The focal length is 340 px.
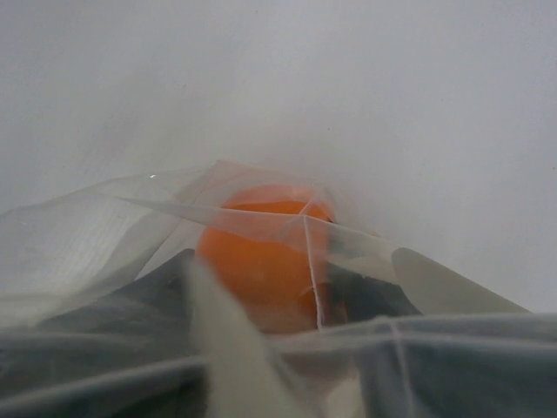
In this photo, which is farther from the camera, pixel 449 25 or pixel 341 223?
pixel 449 25

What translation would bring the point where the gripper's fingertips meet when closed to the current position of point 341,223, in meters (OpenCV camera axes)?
(0.038, -0.014, 0.036)

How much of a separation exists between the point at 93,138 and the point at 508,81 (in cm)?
24.3

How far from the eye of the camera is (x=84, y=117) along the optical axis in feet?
0.612

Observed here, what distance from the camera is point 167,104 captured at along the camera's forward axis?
0.622ft

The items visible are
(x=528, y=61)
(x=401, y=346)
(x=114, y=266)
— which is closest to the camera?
(x=401, y=346)

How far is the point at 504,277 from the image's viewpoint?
186 millimetres

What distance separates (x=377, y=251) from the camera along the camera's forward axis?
0.184 metres

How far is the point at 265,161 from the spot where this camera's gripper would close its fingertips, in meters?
0.062

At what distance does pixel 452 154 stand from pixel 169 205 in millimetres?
161

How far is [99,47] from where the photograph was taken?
0.192 metres

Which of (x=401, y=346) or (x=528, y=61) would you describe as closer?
(x=401, y=346)

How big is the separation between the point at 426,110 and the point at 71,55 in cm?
20.5

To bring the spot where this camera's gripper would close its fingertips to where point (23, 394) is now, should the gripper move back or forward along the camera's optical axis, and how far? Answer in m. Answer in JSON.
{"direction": "back", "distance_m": 0.104}

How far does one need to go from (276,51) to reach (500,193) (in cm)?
15.3

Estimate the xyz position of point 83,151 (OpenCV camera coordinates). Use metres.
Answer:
(-0.106, -0.033, 0.184)

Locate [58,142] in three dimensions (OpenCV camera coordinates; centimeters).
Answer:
(-12.0, -3.8, 18.4)

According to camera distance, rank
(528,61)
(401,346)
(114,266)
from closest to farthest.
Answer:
(401,346)
(114,266)
(528,61)

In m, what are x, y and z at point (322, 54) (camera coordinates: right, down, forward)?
(0.026, -0.092, 0.199)

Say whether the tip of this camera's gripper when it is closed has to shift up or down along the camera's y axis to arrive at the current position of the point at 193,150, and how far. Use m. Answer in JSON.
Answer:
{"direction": "up", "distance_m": 0.054}

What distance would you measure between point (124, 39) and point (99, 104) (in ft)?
0.134

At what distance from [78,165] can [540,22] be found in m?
0.287

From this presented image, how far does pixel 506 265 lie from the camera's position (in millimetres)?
187

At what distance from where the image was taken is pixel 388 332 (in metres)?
0.075

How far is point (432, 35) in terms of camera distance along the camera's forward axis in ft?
0.670

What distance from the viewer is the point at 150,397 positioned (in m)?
0.080
